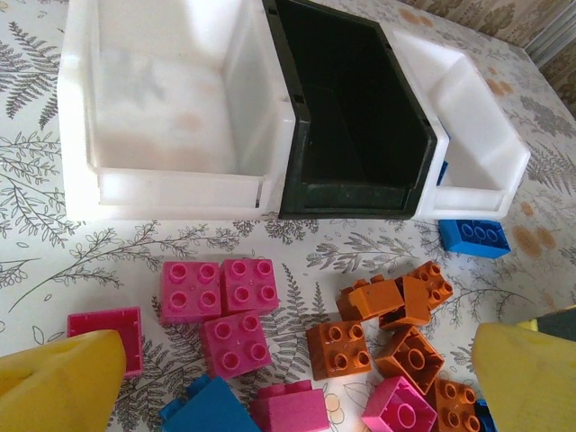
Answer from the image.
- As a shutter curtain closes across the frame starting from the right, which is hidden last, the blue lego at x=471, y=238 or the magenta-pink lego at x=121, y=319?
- the magenta-pink lego
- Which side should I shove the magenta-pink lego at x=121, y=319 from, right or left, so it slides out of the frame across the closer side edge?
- right
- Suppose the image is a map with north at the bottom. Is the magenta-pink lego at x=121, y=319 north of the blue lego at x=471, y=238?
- yes
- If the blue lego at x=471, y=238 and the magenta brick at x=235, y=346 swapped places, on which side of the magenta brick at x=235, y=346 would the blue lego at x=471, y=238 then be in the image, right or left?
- left
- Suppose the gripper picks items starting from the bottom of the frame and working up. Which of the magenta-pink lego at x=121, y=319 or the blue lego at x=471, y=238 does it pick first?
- the magenta-pink lego
